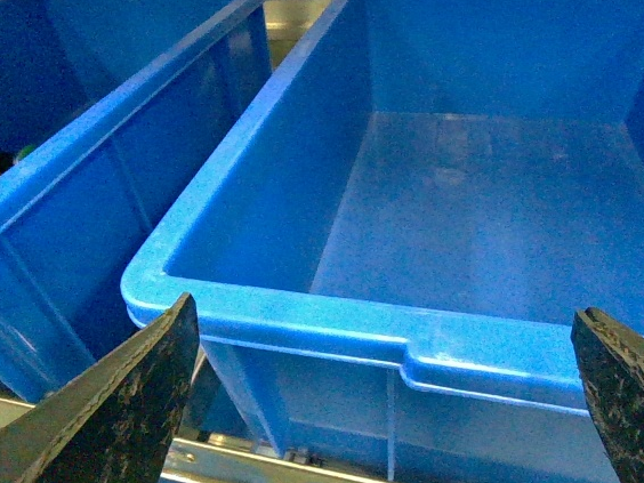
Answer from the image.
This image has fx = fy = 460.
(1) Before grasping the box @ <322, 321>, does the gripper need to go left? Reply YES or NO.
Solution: YES
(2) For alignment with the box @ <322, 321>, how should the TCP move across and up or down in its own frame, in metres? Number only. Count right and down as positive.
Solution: (-0.015, 0.038)
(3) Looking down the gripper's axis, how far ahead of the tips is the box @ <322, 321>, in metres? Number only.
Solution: 0.040
